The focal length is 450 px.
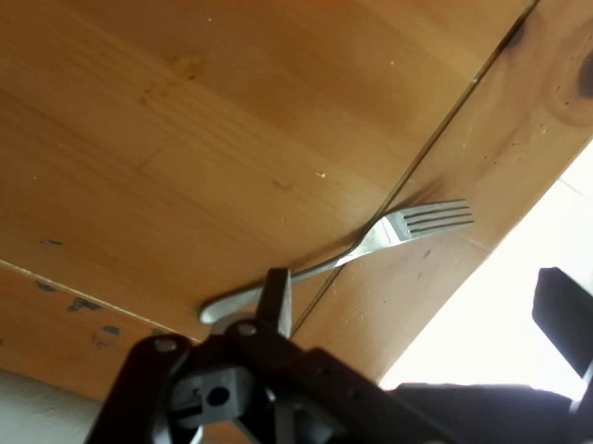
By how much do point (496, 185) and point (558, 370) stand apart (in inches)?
62.04

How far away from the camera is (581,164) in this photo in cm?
117.8

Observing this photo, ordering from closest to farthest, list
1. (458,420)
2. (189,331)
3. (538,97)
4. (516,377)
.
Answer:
(458,420)
(538,97)
(189,331)
(516,377)

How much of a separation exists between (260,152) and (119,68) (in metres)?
0.080

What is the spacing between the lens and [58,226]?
0.271m

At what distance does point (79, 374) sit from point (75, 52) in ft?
0.694

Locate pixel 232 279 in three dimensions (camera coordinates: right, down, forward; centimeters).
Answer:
(-4.0, 3.6, 28.8)

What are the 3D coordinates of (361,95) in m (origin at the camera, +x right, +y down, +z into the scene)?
(0.034, -0.067, 0.238)

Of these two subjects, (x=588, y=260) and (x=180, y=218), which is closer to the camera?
(x=180, y=218)

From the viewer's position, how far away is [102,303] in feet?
0.971

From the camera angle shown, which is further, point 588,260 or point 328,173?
point 588,260

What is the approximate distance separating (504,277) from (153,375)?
1.411 meters

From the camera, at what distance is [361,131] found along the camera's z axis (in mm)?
246

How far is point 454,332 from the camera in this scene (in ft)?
4.653

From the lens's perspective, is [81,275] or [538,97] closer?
[538,97]

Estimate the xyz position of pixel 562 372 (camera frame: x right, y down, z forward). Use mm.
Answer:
(929, 528, 1519)

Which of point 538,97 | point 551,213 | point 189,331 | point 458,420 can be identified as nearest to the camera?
point 458,420

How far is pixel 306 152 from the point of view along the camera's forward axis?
0.252 metres

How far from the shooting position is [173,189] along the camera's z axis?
0.858 feet

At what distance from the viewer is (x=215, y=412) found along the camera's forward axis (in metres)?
0.117

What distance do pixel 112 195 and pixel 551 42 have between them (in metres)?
0.250

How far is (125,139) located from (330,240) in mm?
128

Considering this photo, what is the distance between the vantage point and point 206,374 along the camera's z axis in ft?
0.368
